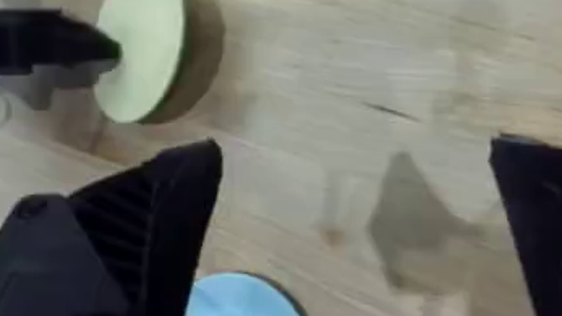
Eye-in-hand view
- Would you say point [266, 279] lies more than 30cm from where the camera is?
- yes
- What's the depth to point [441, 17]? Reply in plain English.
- About 35.0cm.
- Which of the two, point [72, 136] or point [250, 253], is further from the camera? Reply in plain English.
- Point [72, 136] is further.
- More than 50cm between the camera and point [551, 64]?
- no
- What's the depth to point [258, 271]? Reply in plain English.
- 39.3cm.
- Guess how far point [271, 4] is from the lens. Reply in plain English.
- Around 40.3cm.
